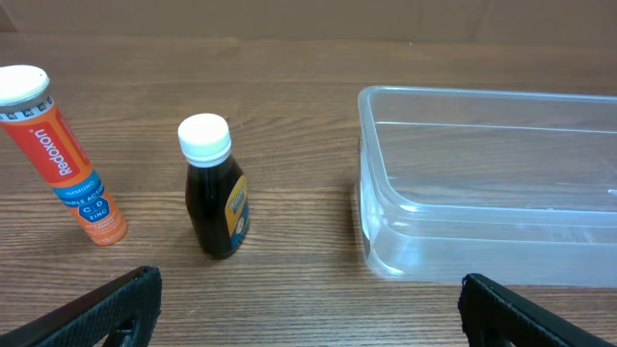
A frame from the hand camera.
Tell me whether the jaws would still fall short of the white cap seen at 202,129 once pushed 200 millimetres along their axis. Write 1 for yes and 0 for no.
0
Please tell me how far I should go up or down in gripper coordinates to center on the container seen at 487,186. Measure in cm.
Down: 7.9 centimetres
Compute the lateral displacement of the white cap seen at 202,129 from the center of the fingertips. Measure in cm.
Left: 6.2 centimetres
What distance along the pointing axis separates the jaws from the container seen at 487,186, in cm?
21.0 centimetres
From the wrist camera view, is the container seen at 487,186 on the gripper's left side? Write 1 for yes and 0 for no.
0
